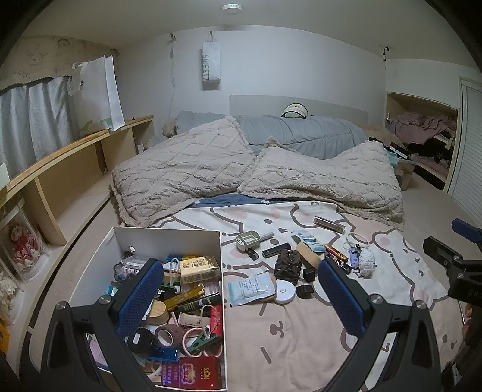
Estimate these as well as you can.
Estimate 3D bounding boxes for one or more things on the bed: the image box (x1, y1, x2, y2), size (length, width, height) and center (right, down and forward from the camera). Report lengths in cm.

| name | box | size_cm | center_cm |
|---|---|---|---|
| white plastic packet | [227, 271, 276, 307] | [9.3, 5.2, 1.6] | [2.0, 19.4, 35.3] |
| white plastic packet | [291, 230, 326, 253] | [9.3, 4.5, 2.3] | [18.4, 12.1, 46.7] |

